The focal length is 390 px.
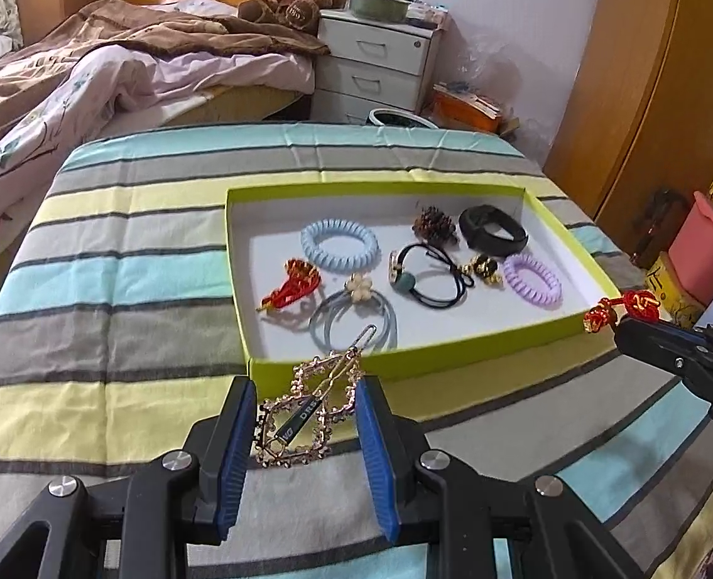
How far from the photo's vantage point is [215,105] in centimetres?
86.5

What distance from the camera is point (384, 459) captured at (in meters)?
0.082

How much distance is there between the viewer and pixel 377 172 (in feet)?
1.231

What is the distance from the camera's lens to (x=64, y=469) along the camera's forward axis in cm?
12.7

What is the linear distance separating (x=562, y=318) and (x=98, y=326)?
0.284 meters

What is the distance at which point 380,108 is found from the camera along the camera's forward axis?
1231mm

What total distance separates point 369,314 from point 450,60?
1.597 metres

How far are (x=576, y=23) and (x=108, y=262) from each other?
1841 millimetres

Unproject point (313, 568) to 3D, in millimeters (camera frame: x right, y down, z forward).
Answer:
(-14, 118, 132)

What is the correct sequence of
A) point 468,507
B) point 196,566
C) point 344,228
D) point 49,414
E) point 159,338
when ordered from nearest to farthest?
point 468,507, point 196,566, point 49,414, point 159,338, point 344,228

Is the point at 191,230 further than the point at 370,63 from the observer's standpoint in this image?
No

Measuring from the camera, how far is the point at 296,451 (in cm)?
11.7

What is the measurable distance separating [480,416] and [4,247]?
0.690 meters

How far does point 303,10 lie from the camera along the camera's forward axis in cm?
105.9

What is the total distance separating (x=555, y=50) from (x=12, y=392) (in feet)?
6.223

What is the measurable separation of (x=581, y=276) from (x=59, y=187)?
487 millimetres

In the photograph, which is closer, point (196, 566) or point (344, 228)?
point (196, 566)

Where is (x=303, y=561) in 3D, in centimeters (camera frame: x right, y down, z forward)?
(-1.9, 11.6, 13.4)

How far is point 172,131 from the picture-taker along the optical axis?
0.365m

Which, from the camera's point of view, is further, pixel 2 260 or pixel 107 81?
pixel 107 81

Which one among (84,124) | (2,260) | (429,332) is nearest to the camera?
(429,332)

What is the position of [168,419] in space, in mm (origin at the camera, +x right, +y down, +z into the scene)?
(-90, 64, 164)

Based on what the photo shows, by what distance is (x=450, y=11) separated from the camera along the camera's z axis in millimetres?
1308
